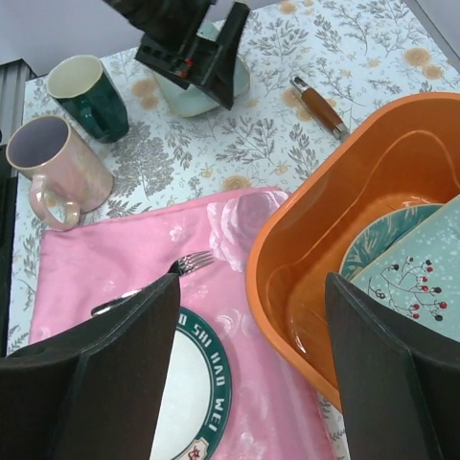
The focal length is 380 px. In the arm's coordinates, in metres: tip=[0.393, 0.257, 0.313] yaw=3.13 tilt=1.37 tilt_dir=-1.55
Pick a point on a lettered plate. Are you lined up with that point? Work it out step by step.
Lettered plate: pixel (195, 402)
Going straight down, the gripper lands at: (277, 347)
Error right in the picture ≈ -0.102 m
Error up in the picture ≈ -0.021 m
Picture right, in the arm's axes = (cos(yaw), sin(yaw)) = (cos(3.13), sin(3.13)) = (-1.000, 0.012)
Picture up, in the arm's axes = (-sin(yaw), cos(yaw)) = (-0.012, -1.000)
Move = error right · picture right + error up · picture up = -0.102 · (-1.000, 0.012) + (-0.021) · (-0.012, -1.000) = (0.102, 0.020) m
Target = tip + move = (0.393, 0.257) + (0.102, 0.020) = (0.495, 0.277) m
Distance to move = √(0.102² + 0.020²) = 0.104 m
Lined up (within 0.02 m)? 0.104 ≥ 0.02, so no
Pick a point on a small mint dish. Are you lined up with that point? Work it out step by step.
Small mint dish: pixel (387, 229)
Going straight down, the gripper lands at: (277, 347)
Error right in the picture ≈ 0.112 m
Error up in the picture ≈ 0.142 m
Picture right, in the arm's axes = (cos(yaw), sin(yaw)) = (cos(3.13), sin(3.13)) = (-1.000, 0.012)
Picture up, in the arm's axes = (-sin(yaw), cos(yaw)) = (-0.012, -1.000)
Move = error right · picture right + error up · picture up = 0.112 · (-1.000, 0.012) + 0.142 · (-0.012, -1.000) = (-0.114, -0.141) m
Target = tip + move = (0.393, 0.257) + (-0.114, -0.141) = (0.279, 0.116) m
Distance to move = √((-0.114)² + (-0.141)²) = 0.181 m
Lined up (within 0.02 m)? 0.181 ≥ 0.02, so no
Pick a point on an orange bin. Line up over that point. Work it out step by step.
Orange bin: pixel (432, 144)
Going straight down, the gripper lands at: (277, 347)
Error right in the picture ≈ 0.157 m
Error up in the picture ≈ 0.205 m
Picture right, in the arm's axes = (cos(yaw), sin(yaw)) = (cos(3.13), sin(3.13)) = (-1.000, 0.012)
Picture up, in the arm's axes = (-sin(yaw), cos(yaw)) = (-0.012, -1.000)
Move = error right · picture right + error up · picture up = 0.157 · (-1.000, 0.012) + 0.205 · (-0.012, -1.000) = (-0.159, -0.203) m
Target = tip + move = (0.393, 0.257) + (-0.159, -0.203) = (0.234, 0.054) m
Distance to move = √((-0.159)² + (-0.203)²) = 0.258 m
Lined up before moving (within 0.02 m)? 0.258 ≥ 0.02, so no
